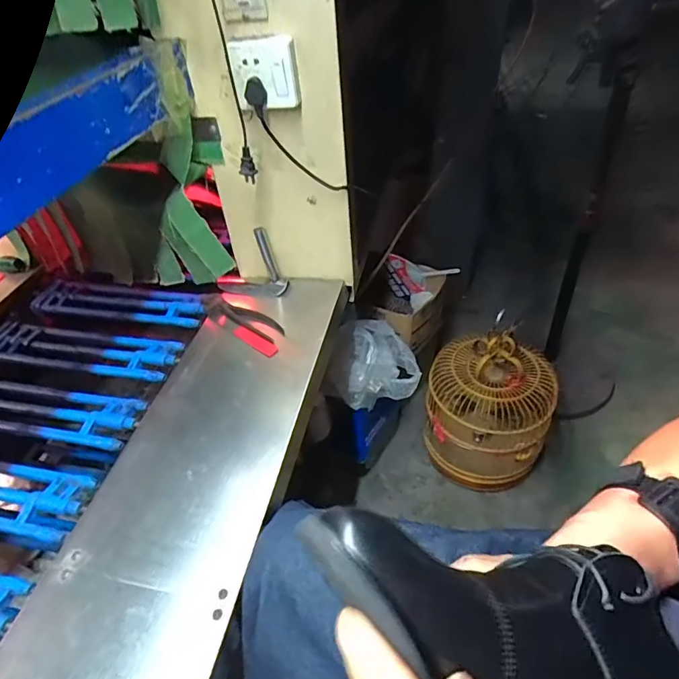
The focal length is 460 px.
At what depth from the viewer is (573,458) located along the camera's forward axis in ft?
4.637

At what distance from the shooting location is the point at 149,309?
100.0 centimetres

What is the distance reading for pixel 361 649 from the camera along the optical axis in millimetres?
165

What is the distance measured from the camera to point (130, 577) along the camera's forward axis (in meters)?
0.523

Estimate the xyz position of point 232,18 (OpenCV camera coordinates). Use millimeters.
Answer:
(-147, -439, 634)

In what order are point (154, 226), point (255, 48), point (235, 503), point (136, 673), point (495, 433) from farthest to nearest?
point (495, 433)
point (154, 226)
point (255, 48)
point (235, 503)
point (136, 673)

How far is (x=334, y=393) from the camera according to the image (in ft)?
3.795

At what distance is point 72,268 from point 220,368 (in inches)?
20.90

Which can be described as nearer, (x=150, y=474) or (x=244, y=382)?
(x=150, y=474)

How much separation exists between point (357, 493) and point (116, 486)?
2.885 ft

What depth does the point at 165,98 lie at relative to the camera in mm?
650

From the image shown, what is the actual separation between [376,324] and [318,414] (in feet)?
0.866

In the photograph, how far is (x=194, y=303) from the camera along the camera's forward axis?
95.8 centimetres

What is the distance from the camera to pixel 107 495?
0.612 metres

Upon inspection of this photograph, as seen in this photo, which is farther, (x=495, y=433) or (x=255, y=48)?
(x=495, y=433)

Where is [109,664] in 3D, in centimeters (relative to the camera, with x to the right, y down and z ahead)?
(-22.8, 32.3, 46.2)

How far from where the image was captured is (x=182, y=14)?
0.650m

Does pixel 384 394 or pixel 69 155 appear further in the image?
pixel 384 394

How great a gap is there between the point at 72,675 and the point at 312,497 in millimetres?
940

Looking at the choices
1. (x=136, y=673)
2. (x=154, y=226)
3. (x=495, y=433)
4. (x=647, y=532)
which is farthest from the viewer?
(x=495, y=433)

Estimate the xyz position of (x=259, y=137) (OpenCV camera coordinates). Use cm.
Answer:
(-12.7, -32.1, 73.7)

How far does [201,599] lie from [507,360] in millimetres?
944

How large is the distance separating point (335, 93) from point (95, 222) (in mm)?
557
